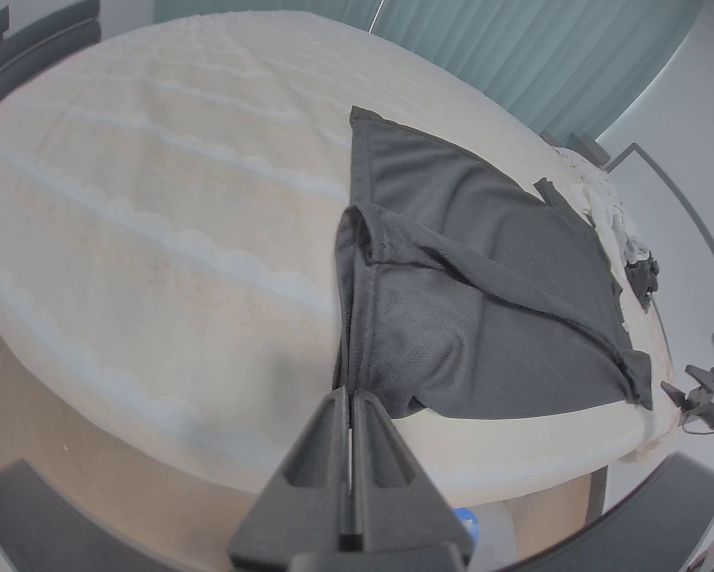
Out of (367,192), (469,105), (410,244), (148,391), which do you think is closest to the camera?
(148,391)

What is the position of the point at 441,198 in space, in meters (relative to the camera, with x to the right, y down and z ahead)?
(0.076, -0.078, 0.198)

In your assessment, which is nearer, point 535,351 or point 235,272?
point 235,272

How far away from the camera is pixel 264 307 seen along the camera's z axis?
0.354ft

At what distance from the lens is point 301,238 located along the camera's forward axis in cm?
13.3

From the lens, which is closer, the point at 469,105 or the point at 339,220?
the point at 339,220

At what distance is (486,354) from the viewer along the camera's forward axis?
0.143 metres

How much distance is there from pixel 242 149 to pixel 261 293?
0.116 m

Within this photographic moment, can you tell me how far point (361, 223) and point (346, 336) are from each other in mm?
68

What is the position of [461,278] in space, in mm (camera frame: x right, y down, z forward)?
(73, -5, 156)

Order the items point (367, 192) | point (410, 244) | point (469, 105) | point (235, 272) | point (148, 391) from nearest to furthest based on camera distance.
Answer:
point (148, 391)
point (235, 272)
point (410, 244)
point (367, 192)
point (469, 105)

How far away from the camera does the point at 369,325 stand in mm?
116

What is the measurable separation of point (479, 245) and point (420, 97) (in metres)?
0.360

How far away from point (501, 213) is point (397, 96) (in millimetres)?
257

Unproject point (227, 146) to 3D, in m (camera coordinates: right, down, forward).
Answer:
(-0.096, -0.103, 0.143)

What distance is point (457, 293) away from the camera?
0.149 m

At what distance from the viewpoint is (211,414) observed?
0.271 ft

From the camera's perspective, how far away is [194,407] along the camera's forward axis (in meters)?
0.081

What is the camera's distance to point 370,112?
22.7cm

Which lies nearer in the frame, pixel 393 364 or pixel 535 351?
pixel 393 364

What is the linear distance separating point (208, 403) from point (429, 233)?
5.99 inches

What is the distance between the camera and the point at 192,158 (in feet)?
0.419

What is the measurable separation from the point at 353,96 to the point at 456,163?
16.0cm
